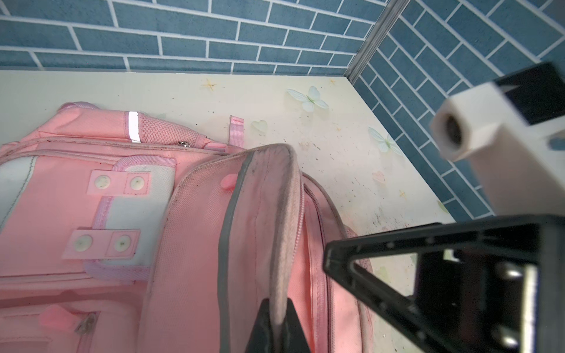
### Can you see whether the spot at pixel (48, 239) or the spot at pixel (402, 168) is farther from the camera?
The spot at pixel (402, 168)

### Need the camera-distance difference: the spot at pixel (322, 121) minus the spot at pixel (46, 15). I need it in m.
0.202 meters

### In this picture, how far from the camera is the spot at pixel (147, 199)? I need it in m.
0.214 meters

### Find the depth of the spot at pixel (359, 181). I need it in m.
0.438 meters

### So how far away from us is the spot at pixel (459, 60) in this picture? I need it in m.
0.464 meters

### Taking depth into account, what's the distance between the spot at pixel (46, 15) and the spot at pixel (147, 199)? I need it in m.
0.327 meters

